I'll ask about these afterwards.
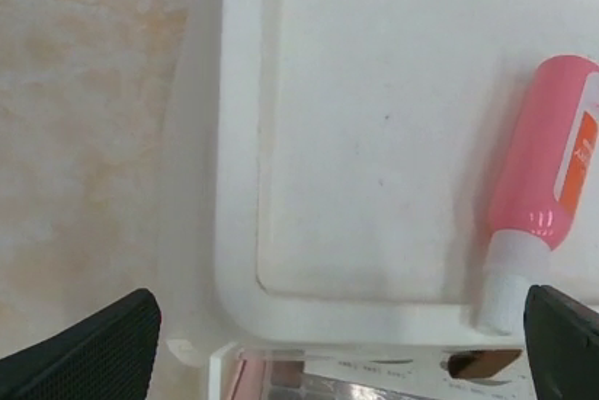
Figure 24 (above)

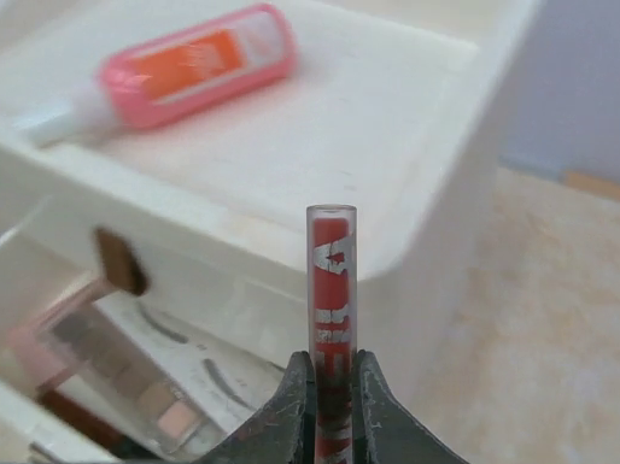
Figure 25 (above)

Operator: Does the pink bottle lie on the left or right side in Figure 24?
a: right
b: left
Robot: a: right
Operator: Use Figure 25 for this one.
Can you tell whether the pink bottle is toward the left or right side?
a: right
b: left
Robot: b: left
